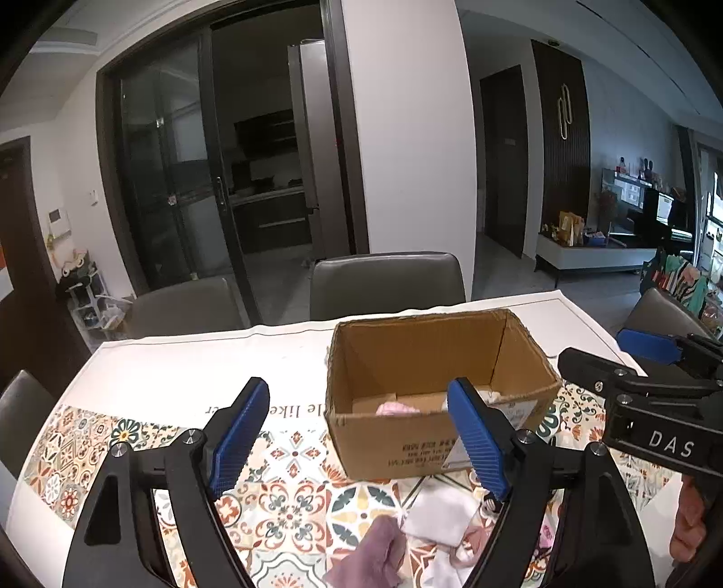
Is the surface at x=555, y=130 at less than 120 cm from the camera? No
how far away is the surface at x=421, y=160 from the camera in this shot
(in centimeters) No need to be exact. About 117 cm
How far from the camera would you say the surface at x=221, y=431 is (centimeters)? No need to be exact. About 8 cm
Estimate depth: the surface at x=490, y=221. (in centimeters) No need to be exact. About 313 cm
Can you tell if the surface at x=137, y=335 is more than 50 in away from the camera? No
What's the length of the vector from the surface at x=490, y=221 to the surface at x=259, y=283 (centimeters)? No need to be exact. About 283 cm
